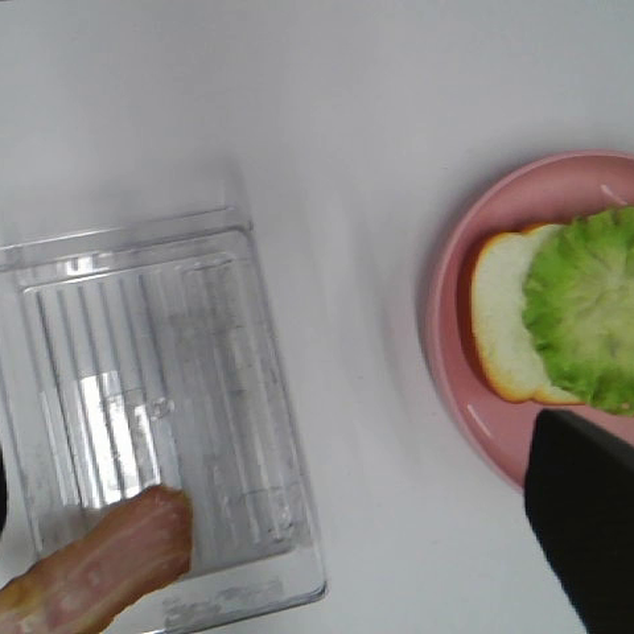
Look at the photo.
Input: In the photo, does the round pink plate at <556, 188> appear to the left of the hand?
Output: no
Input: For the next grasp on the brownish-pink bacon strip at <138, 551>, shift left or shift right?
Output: left
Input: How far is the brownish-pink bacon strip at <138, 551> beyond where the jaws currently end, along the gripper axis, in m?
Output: 0.170 m
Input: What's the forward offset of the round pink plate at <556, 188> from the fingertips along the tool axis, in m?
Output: 0.274 m
